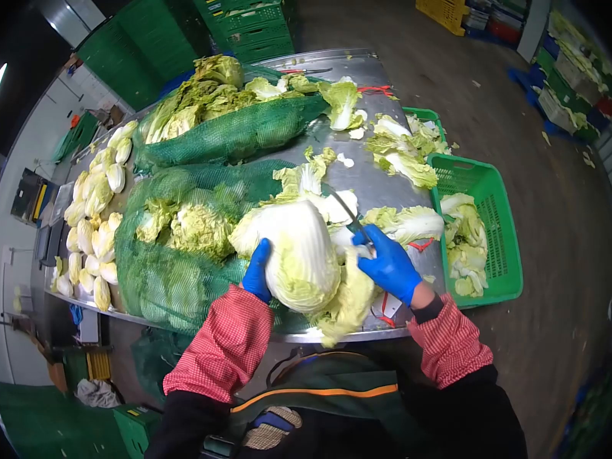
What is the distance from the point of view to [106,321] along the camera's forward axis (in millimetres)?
1643

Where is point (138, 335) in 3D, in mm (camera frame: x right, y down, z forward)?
(-1465, 912, 1503)

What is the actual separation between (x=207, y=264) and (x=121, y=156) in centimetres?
86.3

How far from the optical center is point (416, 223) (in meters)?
0.540

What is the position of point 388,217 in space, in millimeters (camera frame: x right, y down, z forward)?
(206, -30, 560)

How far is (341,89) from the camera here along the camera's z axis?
2.214ft

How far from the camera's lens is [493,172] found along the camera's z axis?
725 mm

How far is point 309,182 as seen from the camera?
0.634 metres

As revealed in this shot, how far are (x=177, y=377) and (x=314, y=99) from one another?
804 mm

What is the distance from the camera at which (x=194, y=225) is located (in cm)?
54.5

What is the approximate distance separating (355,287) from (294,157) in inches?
17.70

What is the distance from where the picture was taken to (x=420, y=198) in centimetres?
57.7

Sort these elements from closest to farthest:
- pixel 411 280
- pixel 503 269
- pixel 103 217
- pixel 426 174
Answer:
pixel 411 280 → pixel 426 174 → pixel 503 269 → pixel 103 217

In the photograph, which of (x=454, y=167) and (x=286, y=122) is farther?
(x=454, y=167)

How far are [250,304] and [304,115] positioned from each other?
22.75 inches

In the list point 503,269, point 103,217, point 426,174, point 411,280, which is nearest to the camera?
point 411,280

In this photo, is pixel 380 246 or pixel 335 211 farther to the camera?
pixel 335 211

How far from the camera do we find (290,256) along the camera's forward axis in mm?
340

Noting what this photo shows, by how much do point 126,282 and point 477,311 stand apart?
5.127ft

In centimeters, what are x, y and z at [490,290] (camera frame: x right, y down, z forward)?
(75.9, 24.1, 71.5)

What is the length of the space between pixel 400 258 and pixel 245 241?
1.138 ft

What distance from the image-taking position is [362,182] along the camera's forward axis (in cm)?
62.7

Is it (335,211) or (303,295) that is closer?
(303,295)
